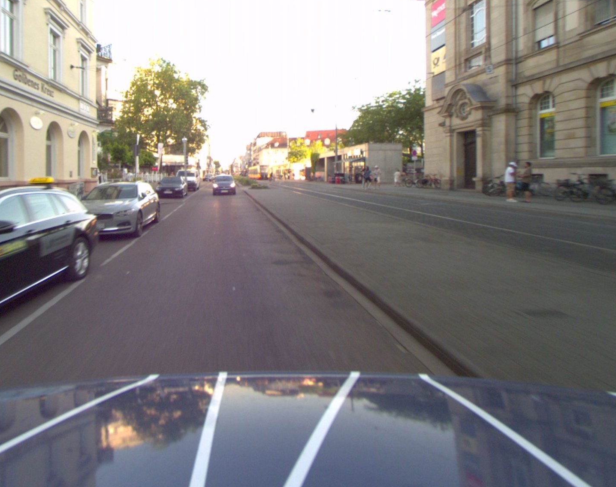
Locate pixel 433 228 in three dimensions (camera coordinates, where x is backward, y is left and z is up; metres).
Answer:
(-11.82, -3.28, 0.49)

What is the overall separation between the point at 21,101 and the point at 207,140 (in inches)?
1805

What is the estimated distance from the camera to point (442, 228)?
11.8 m

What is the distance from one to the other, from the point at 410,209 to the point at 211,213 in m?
8.13

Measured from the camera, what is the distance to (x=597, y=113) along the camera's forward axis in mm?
20566

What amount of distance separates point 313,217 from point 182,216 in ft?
18.1

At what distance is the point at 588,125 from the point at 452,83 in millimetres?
10574

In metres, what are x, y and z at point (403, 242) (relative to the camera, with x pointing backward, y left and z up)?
(-8.80, -1.85, 0.07)

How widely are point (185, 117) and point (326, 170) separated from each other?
27589 mm

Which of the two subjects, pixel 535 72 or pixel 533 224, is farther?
pixel 535 72

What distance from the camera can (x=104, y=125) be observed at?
65.7 ft

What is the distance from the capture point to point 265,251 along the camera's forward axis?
28.2 ft

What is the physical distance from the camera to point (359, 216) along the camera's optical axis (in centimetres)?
1329

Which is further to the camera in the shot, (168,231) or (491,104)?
(491,104)

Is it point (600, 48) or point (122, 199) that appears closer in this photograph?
point (122, 199)

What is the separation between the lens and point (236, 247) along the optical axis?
8937 millimetres

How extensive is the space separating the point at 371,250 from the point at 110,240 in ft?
19.1

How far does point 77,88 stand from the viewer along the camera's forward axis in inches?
648

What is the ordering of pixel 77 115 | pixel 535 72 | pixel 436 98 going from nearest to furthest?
pixel 77 115, pixel 535 72, pixel 436 98

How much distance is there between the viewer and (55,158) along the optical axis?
1528 centimetres

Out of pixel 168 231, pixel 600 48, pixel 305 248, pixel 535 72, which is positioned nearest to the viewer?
pixel 305 248

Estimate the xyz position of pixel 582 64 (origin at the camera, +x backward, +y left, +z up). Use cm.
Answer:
(-2003, -1232, 837)

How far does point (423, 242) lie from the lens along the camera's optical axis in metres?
8.90
